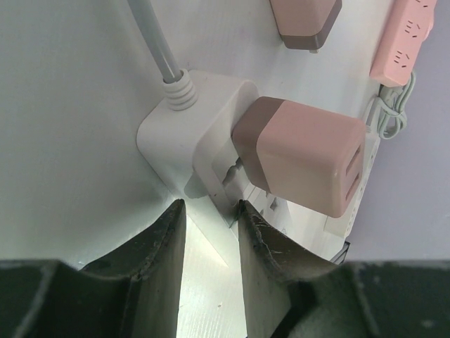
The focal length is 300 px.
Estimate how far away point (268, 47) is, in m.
0.186
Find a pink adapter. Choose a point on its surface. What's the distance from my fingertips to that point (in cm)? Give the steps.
Where the fingertips would meet: at (211, 206), depth ≈ 14.9 cm
Pink adapter: at (408, 26), depth ≈ 39.3 cm
Ahead = object depth - fingertip depth = 39.3 - 14.9 = 24.4 cm
Right of the fingertips ≈ 25.7 cm
Down from the fingertips ≈ -20.6 cm
Total distance = √(ahead² + right² + down²) = √(24.4² + 25.7² + (-20.6)²) = 41.0 cm
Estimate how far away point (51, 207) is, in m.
0.103
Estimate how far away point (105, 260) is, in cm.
7.8
